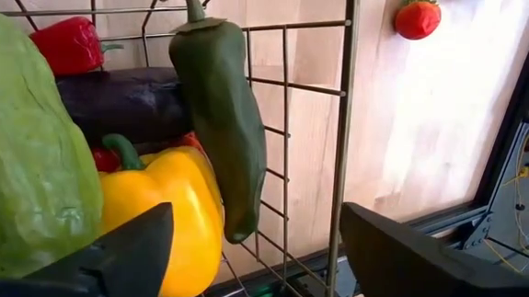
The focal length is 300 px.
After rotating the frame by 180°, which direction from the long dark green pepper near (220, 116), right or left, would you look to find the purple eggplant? right
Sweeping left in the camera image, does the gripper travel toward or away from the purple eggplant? toward
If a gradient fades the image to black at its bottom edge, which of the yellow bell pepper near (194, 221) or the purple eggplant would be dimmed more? the yellow bell pepper
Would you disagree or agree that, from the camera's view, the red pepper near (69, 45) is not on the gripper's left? disagree
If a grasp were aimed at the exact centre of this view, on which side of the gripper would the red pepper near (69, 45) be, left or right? left
